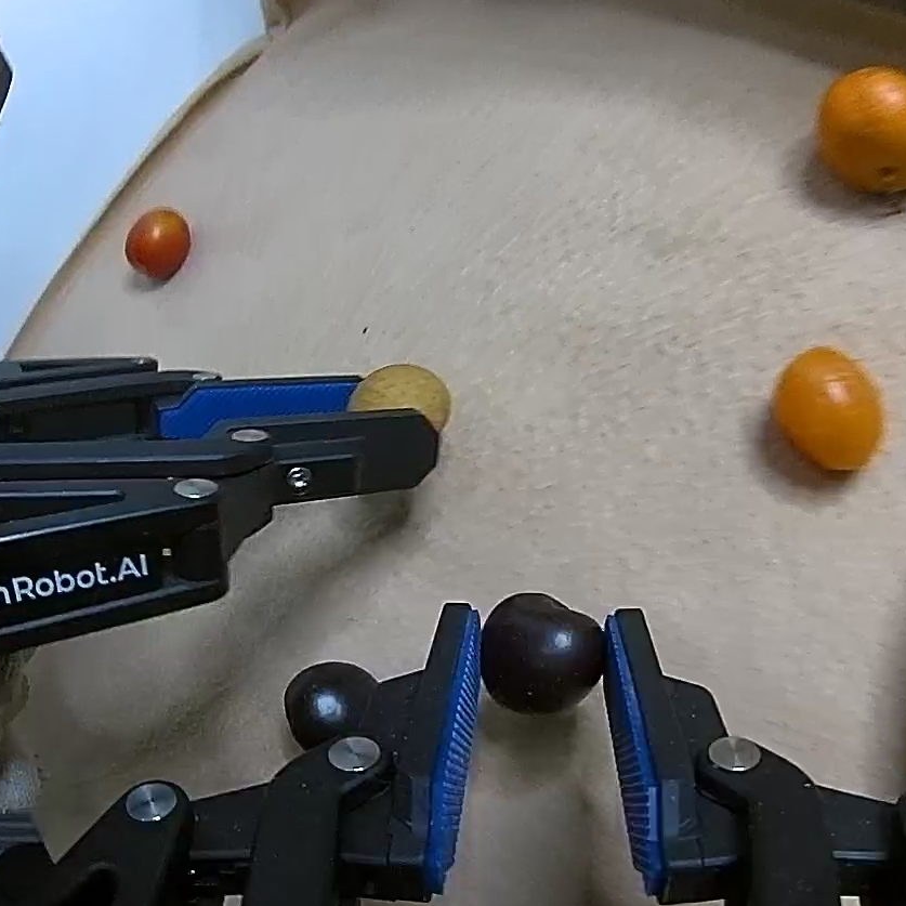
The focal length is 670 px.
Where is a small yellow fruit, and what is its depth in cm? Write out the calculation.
Location: (394, 388)
Opposite edges: (360, 382), (452, 404)
Apparent size = sqrt((452 - 360)^2 + (404 - 382)^2) = 95 px
True size ≈ 2.4 cm
Distance from the camera = focal length * true size / apparent size = 670 * 2.4 / 95 = 16.9 cm
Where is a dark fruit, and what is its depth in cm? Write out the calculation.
Location: (543, 652)
Opposite edges: (542, 594), (542, 712)
Apparent size = 712 - 594 = 118 px
True size ≈ 2.2 cm
Distance from the camera = focal length * true size / apparent size = 670 * 2.2 / 118 = 12.5 cm
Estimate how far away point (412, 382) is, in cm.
16.1
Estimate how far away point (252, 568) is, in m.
0.195
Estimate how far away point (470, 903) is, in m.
0.139
